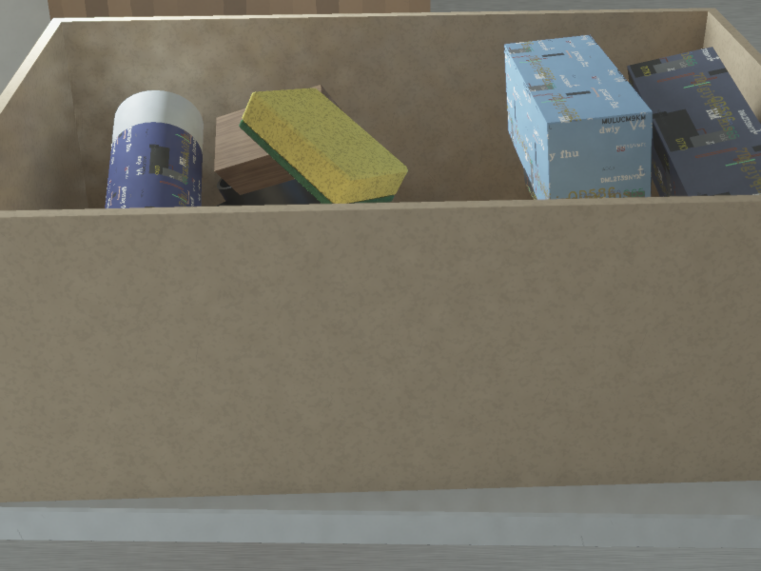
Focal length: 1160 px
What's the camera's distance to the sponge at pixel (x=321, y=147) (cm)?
82 centimeters
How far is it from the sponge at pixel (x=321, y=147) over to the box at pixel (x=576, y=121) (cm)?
18 centimeters
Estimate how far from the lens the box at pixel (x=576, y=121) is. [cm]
77 centimeters
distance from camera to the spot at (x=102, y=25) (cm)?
103 centimeters
